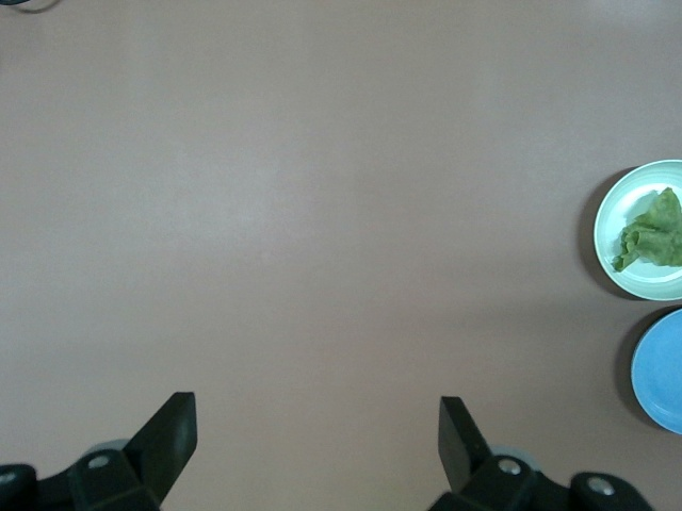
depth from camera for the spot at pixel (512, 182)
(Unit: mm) Somewhere near 607 millimeters.
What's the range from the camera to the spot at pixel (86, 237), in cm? Somewhere near 65.3 centimeters.
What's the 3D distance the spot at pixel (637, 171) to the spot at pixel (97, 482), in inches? Just about 27.1 inches.
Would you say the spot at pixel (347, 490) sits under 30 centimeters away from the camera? Nope
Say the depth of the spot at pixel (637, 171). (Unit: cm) The camera is 57.0 centimeters from the spot at pixel (637, 171).
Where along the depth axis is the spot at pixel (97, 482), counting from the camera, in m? Close to 0.099 meters.
